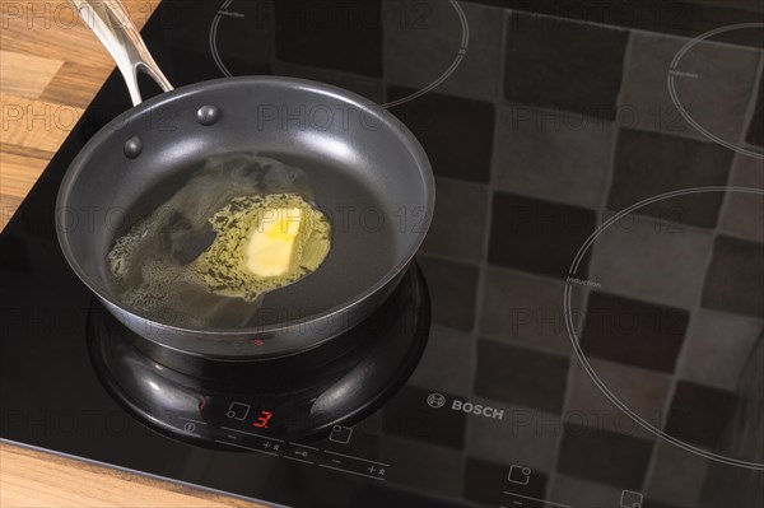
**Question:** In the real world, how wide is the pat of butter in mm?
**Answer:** 28 mm.

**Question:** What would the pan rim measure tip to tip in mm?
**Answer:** 235 mm.

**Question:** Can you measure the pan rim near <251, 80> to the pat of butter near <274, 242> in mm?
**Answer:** 118 mm.

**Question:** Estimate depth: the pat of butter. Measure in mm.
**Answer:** 934 mm.

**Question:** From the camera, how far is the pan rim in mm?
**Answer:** 981 mm.

